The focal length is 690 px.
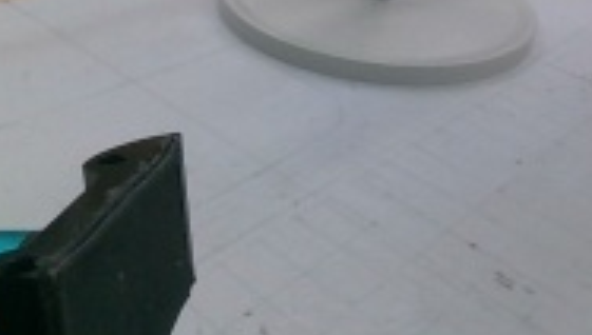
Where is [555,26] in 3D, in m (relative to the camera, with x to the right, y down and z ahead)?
(0.178, -0.096, 0.449)

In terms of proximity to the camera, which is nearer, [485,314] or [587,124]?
[485,314]

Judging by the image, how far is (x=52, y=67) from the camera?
0.364m

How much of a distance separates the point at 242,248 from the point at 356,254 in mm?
43

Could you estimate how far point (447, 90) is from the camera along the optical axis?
1.208 ft

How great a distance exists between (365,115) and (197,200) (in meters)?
0.102

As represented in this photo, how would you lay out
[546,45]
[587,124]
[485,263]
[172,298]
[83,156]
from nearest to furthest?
[172,298] → [485,263] → [83,156] → [587,124] → [546,45]

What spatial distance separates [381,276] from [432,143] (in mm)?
94

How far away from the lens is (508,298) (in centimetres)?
24.4

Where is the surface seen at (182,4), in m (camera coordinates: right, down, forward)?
(-0.070, -0.103, 0.438)

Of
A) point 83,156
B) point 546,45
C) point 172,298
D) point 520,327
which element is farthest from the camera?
point 546,45

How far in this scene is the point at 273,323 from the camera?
0.232 m

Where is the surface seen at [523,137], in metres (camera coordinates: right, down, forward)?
(0.114, -0.015, 0.332)

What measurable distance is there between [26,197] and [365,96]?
6.59 inches

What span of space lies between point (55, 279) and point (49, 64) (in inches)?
12.65

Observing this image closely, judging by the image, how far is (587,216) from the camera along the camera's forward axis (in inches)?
11.16

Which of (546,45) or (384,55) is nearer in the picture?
(384,55)

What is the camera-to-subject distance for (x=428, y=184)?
29.6 cm

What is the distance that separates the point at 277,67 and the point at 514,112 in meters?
0.130

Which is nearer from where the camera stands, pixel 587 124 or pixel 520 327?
pixel 520 327

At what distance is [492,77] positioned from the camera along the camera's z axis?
0.383 meters

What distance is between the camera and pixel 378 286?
0.812 feet

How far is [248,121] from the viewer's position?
13.08 inches
